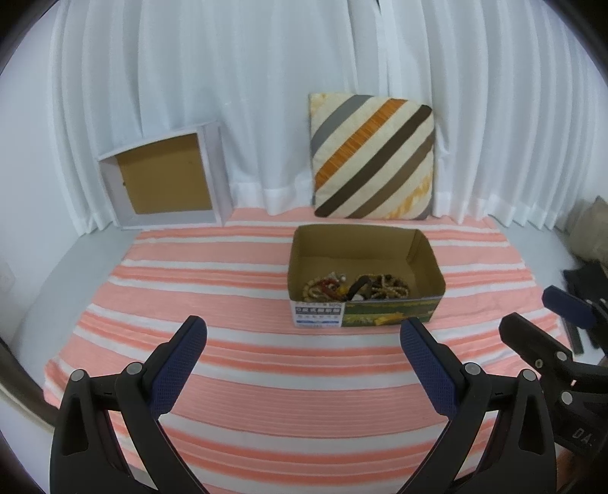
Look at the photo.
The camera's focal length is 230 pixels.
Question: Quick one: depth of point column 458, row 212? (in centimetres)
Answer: Depth: 66.2 centimetres.

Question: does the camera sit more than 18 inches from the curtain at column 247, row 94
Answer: Yes.

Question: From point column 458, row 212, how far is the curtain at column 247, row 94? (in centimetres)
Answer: That's roughly 77.4 centimetres.

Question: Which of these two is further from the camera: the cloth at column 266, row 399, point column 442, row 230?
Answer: That would be point column 442, row 230.

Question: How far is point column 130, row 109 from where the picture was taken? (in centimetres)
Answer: 55.6 centimetres.

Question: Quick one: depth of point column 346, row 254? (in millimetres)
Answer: 543 millimetres or so.

